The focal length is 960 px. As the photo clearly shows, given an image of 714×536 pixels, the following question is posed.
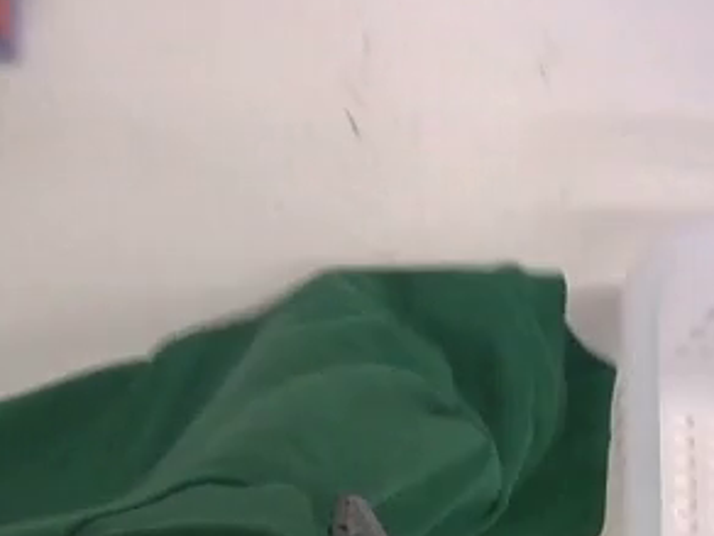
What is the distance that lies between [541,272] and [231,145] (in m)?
0.157

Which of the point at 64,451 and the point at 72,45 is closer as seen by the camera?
the point at 64,451

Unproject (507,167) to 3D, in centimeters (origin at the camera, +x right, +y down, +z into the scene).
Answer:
(7.3, -4.7, 47.8)

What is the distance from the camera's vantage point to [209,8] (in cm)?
49.2

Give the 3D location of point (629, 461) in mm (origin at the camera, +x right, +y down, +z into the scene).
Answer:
(93, 66, 324)

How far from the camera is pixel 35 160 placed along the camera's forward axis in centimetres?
44.5

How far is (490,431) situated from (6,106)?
0.881 ft

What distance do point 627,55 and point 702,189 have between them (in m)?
0.083

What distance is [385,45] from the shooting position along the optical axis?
1.632 feet

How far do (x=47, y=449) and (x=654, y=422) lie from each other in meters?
0.239

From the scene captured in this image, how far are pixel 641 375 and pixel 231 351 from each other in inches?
6.70

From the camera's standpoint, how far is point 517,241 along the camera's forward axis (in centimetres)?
46.1

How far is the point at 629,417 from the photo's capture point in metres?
0.330

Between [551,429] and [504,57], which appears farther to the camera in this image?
[504,57]

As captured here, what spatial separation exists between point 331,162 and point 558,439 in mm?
168

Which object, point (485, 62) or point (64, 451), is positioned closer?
point (64, 451)

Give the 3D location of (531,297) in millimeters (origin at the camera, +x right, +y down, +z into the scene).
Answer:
(77, 14, 427)

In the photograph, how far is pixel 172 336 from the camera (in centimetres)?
41.8

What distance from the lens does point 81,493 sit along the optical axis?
0.378m

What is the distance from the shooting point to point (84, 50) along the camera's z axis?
47.2 cm

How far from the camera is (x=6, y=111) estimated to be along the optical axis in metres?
0.453
